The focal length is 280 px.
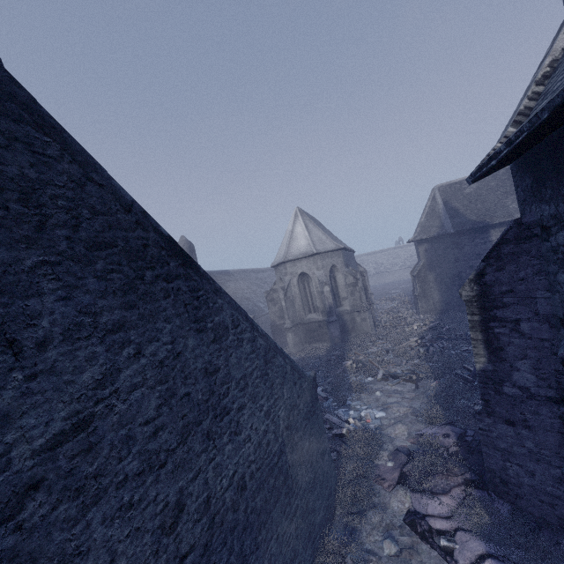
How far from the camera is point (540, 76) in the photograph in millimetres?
4621

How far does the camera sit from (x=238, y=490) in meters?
4.16

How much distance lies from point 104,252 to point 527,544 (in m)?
8.49

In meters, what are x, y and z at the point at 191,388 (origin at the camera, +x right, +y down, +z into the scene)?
(-1.19, 1.40, 3.72)

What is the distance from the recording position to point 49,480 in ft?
7.30

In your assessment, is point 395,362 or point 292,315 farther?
point 292,315

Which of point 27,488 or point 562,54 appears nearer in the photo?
point 27,488

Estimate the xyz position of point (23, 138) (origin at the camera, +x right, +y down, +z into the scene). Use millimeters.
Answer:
(-2316, -1282, 2525)

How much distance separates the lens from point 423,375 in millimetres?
13500

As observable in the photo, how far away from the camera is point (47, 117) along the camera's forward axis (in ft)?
9.16

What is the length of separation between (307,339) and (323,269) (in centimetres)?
590

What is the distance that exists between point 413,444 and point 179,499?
8300mm

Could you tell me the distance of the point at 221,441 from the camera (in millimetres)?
4027

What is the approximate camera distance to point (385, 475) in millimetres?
7812

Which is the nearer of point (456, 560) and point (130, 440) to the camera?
point (130, 440)

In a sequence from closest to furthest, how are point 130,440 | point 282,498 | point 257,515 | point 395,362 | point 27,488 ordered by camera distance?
point 27,488
point 130,440
point 257,515
point 282,498
point 395,362

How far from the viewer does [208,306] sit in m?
4.34

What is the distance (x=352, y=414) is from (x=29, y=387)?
11.4m

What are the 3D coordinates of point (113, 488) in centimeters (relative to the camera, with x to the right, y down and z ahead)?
(-157, 193, 263)

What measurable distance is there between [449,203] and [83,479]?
29.1 metres

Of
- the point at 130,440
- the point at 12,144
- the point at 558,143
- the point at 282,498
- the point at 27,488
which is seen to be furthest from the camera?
the point at 282,498

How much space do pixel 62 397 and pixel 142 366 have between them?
0.80 metres

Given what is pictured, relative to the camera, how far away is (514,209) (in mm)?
22047
